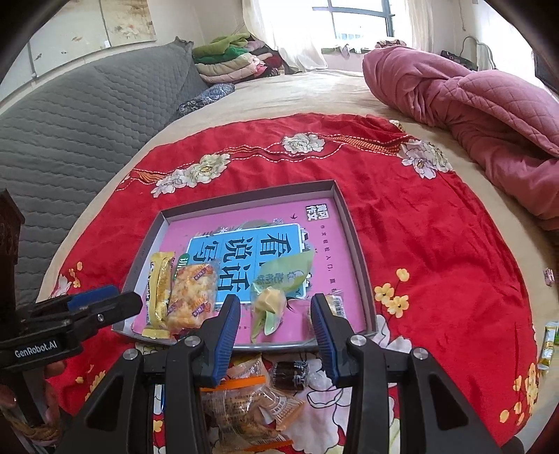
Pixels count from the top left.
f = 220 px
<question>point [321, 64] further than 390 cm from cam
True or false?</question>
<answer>False.</answer>
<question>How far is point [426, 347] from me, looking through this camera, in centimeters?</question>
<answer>14.8 cm.</answer>
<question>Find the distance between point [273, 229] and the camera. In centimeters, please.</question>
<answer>29.4 cm.</answer>
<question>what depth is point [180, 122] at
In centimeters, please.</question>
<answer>84.0 cm.</answer>
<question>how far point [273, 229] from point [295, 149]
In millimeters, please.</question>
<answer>218 mm.</answer>
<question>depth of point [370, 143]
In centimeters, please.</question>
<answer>39.2 cm.</answer>
